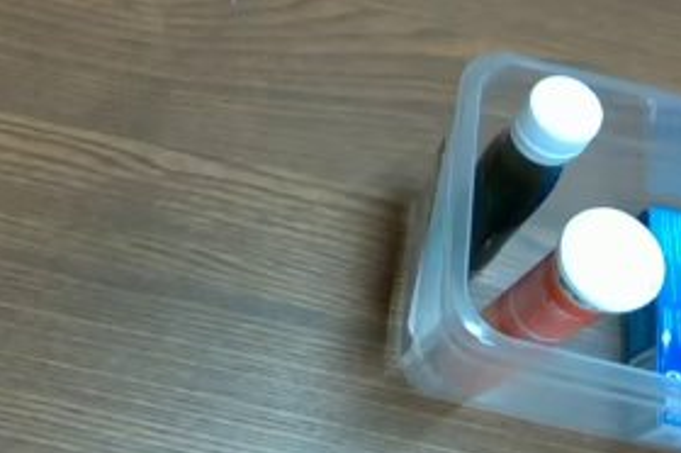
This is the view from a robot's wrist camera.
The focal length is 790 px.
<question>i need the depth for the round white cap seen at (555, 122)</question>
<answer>29.7 cm</answer>
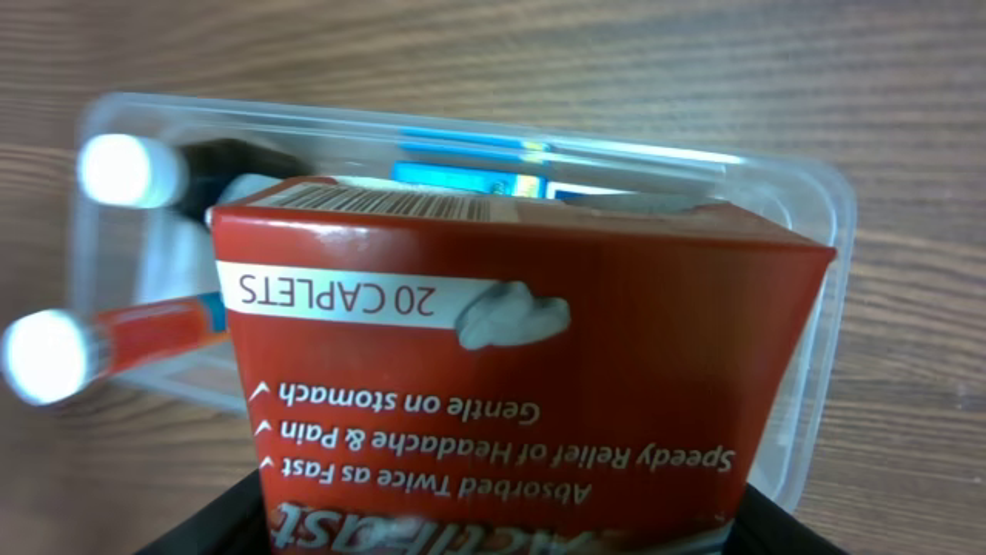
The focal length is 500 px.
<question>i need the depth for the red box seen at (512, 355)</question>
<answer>5.3 cm</answer>
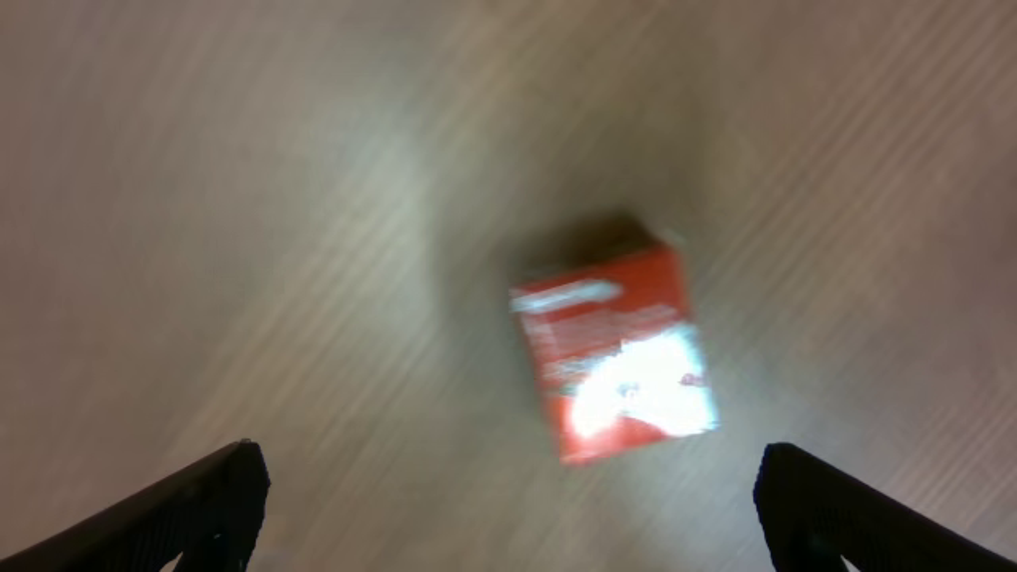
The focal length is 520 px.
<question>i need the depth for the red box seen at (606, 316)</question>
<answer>21.8 cm</answer>
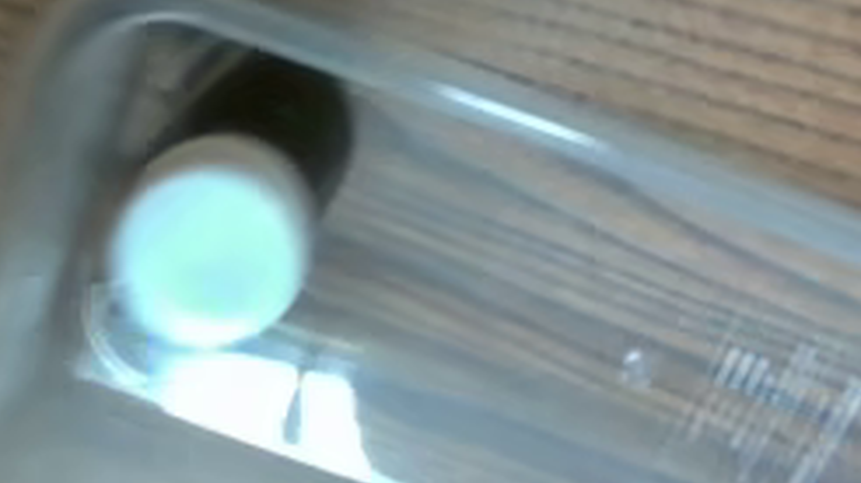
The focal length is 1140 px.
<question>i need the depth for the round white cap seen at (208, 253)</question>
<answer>17.0 cm</answer>
